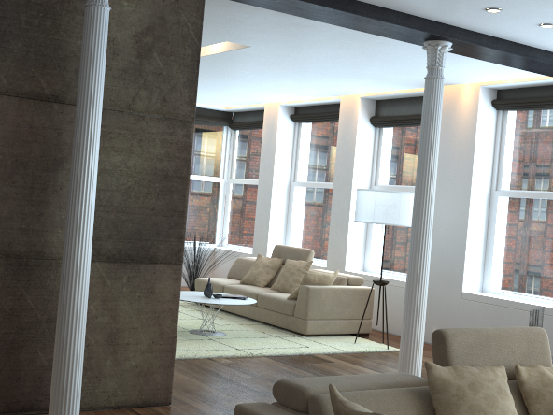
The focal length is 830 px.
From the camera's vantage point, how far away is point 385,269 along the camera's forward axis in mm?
10980

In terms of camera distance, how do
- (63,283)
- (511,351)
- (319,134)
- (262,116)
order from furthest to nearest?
1. (262,116)
2. (319,134)
3. (63,283)
4. (511,351)

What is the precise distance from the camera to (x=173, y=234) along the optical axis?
18.9ft

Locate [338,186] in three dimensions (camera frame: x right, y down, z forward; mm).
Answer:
(842, -286, 11348)

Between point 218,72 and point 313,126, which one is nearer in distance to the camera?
point 218,72

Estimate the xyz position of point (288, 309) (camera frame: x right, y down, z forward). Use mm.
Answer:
(133, 1186, 9621)

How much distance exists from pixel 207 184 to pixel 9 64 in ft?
29.9

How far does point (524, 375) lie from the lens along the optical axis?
4.15 metres

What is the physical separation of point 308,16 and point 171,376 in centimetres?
282

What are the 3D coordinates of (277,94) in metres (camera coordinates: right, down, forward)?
(0.02, -1.56, 11.51)

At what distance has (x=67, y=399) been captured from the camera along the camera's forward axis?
503 centimetres

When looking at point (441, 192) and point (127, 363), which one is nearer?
point (127, 363)

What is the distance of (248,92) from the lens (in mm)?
11453

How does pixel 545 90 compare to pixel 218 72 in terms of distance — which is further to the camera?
pixel 218 72

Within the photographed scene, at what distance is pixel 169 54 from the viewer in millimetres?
5666

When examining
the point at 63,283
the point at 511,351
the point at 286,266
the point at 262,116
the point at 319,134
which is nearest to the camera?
the point at 511,351

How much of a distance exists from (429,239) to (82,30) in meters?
3.21

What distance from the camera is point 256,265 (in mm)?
11000

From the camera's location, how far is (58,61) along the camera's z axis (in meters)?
5.21

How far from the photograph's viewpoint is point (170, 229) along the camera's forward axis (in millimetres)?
5736

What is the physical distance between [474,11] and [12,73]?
330 cm

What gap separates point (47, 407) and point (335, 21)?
3469mm

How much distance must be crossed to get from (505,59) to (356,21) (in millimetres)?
1710
